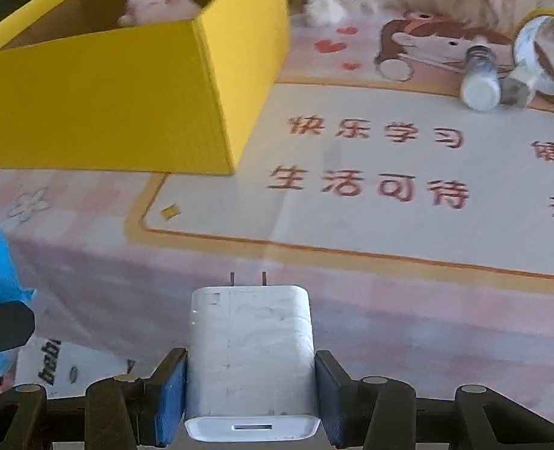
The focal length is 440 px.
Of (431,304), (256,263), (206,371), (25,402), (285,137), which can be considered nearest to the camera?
(25,402)

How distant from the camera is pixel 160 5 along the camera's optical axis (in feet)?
1.076

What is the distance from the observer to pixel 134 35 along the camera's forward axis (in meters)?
0.238

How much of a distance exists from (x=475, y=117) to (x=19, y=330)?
1.146ft

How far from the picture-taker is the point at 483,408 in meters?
0.075

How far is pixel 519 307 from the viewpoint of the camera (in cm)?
22.1

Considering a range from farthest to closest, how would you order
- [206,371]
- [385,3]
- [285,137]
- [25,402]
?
[385,3], [285,137], [206,371], [25,402]

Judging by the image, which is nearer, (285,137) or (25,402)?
(25,402)

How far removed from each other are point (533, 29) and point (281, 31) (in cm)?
24.5

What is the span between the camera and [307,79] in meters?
0.398

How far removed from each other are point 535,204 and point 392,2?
34.3cm

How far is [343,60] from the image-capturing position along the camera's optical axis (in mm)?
420

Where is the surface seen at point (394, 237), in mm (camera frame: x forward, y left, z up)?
(262, -70, -7)

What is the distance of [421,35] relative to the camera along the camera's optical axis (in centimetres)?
45.4

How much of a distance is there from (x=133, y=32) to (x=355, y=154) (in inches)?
6.75

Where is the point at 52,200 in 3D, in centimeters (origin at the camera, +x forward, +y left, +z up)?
(31.9, 17.3, 2.1)

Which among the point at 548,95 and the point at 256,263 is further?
the point at 548,95

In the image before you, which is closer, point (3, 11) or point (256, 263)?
point (256, 263)

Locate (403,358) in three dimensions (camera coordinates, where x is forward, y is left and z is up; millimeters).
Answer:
(250, -75, -77)

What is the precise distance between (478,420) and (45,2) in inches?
19.16

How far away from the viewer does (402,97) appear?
0.365 meters

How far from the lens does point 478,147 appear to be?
1.031 feet

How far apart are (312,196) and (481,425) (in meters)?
0.231
